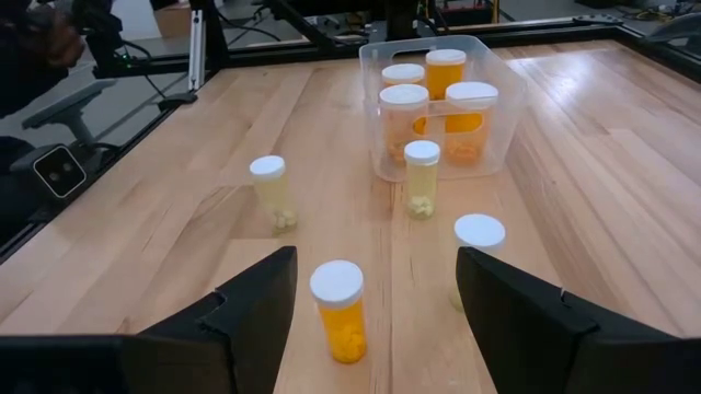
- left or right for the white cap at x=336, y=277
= left
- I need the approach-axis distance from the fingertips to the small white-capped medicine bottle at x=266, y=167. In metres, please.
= 0.156
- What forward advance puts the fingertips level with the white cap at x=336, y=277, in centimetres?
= 4.7
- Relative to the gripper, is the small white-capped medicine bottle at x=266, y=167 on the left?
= Yes.
